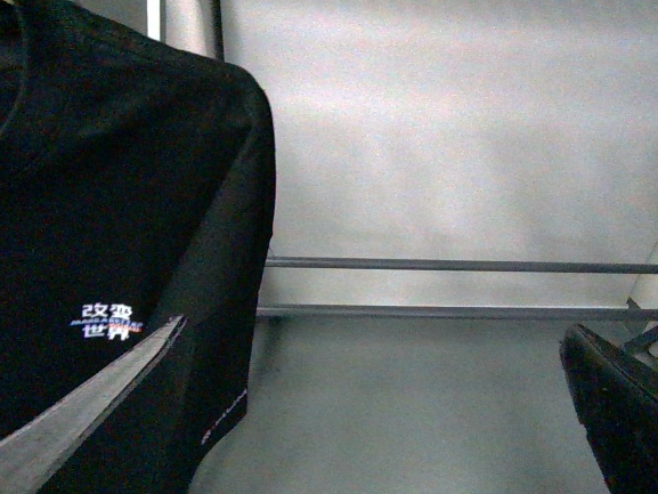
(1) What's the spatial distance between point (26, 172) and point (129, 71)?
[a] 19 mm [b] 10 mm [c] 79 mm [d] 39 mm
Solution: c
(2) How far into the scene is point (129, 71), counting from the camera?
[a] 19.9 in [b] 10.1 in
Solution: b
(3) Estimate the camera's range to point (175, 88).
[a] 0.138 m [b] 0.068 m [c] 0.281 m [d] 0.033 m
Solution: c
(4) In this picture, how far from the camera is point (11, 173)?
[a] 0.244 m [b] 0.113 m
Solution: a
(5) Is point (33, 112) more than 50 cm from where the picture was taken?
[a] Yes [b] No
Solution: b
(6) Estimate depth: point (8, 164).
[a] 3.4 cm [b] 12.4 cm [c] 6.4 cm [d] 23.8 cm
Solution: d
